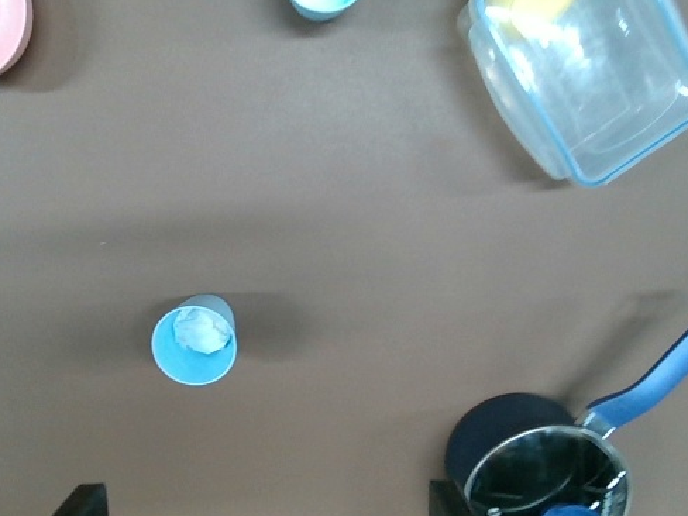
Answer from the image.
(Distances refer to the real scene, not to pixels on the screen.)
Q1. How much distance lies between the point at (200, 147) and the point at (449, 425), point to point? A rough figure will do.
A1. 0.40 m

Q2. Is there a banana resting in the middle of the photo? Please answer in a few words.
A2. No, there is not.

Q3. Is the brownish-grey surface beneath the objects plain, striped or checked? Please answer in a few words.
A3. Plain.

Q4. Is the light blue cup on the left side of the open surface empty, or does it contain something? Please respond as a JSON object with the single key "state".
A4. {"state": "contains something"}

